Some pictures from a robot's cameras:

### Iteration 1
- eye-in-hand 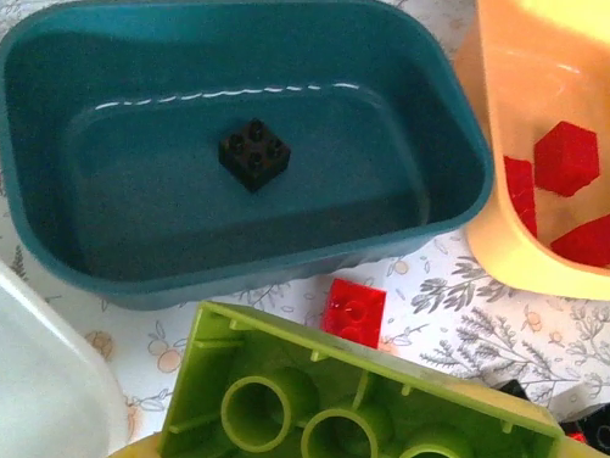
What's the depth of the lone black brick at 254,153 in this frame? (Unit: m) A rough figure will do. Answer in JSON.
{"answer_m": 0.28}

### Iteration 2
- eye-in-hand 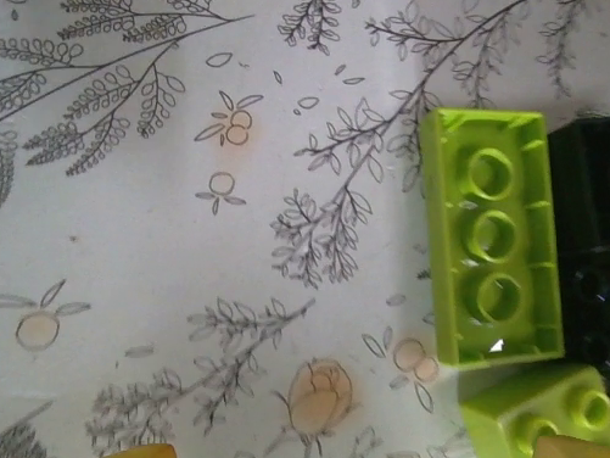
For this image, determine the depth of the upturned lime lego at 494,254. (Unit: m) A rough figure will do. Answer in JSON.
{"answer_m": 0.12}
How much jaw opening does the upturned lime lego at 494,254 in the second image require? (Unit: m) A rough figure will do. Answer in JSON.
{"answer_m": 0.03}
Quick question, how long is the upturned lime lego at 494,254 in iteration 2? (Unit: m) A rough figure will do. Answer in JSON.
{"answer_m": 0.06}
